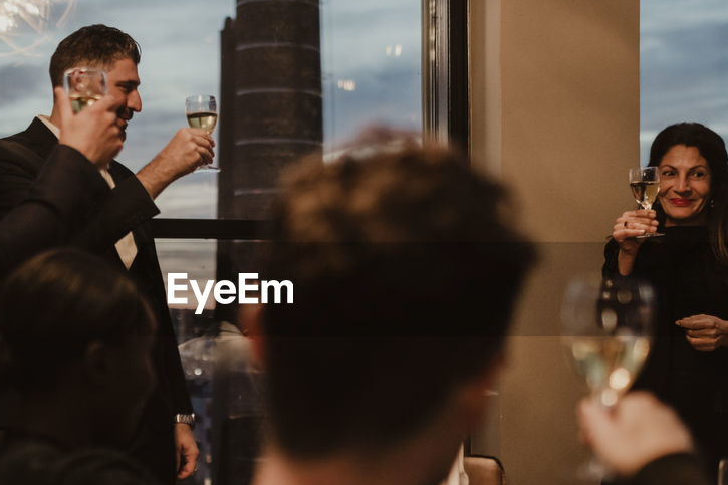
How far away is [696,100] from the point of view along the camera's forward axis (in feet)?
11.3

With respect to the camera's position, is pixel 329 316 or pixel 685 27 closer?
pixel 329 316

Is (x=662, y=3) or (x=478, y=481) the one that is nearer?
(x=478, y=481)

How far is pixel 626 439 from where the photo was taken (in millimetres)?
787

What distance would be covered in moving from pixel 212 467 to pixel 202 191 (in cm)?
83

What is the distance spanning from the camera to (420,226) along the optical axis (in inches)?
24.0

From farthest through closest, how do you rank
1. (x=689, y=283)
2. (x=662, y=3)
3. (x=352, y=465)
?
(x=662, y=3) > (x=689, y=283) > (x=352, y=465)

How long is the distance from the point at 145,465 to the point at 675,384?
4.68 ft

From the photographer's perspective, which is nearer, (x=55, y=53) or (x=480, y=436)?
(x=55, y=53)

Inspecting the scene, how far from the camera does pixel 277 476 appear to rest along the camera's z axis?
1.99 feet

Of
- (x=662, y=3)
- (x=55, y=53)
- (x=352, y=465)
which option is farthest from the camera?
(x=662, y=3)

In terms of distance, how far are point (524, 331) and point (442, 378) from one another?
97.3 inches

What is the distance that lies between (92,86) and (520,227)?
147cm

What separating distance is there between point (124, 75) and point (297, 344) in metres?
1.83

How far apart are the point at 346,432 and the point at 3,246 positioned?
102cm

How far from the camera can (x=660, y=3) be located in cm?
341

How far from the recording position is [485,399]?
0.66 metres

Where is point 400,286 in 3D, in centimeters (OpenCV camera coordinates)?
(2, 3, 61)

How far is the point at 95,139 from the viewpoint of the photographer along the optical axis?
1.71m

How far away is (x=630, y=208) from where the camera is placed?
3130 mm

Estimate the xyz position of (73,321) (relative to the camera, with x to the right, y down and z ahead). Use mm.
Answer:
(-404, 110, 1389)

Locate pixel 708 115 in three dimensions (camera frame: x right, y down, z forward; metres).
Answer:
(1.15, -0.42, 3.45)

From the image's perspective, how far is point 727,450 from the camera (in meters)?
2.64
